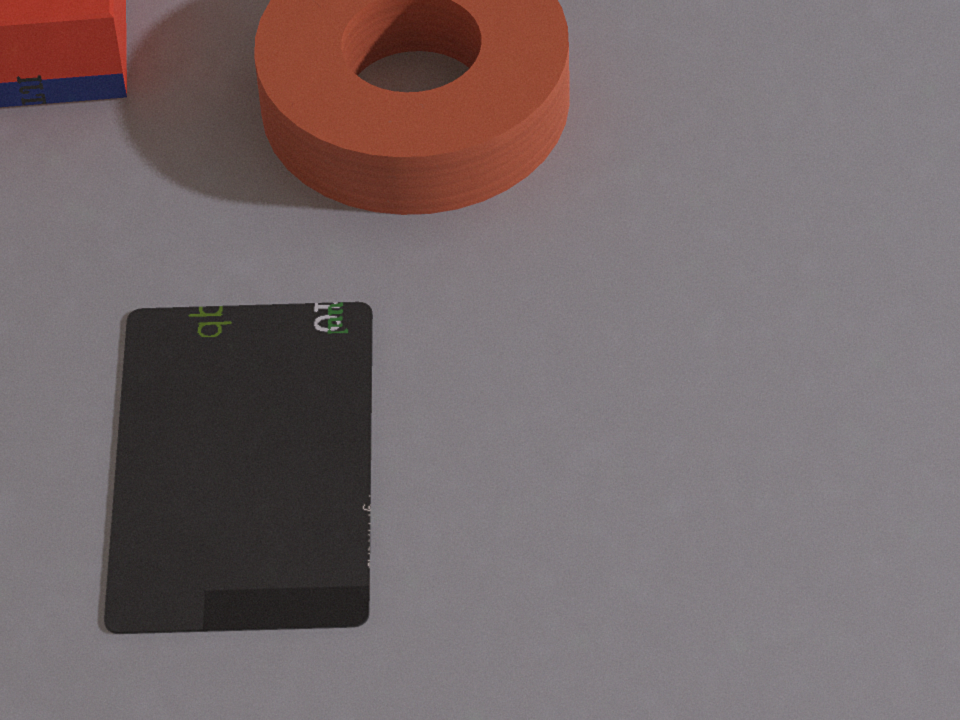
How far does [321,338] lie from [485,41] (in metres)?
0.08

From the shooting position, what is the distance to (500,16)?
71.7 cm

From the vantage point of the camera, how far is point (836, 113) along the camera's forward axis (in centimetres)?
72.1

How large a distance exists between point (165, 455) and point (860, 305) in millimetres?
155

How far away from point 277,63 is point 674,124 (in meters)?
0.09

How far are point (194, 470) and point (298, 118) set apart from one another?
0.09 m

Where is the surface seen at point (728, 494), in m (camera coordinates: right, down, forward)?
(0.052, 0.028, 0.652)

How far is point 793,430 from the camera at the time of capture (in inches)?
26.09

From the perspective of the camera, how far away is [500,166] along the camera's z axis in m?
0.70

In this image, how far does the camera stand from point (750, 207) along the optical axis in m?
0.70

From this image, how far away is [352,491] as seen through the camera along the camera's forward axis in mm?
655

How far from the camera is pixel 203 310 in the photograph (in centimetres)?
68.8

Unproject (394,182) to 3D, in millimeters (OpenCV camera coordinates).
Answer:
(-19, -40, 697)

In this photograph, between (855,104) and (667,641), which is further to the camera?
(855,104)

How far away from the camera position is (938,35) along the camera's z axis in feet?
2.41

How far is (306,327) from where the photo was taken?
2.243ft

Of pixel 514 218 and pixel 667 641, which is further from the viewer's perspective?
pixel 514 218

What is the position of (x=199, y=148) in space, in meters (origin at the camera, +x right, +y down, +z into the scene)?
(-0.064, -0.049, 0.720)

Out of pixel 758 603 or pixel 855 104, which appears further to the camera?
pixel 855 104

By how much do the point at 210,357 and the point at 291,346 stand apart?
1.8 centimetres
